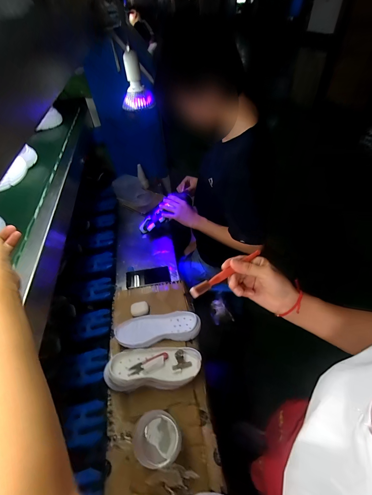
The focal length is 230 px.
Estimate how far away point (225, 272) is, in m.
0.339
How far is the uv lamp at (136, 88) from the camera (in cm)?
62.6
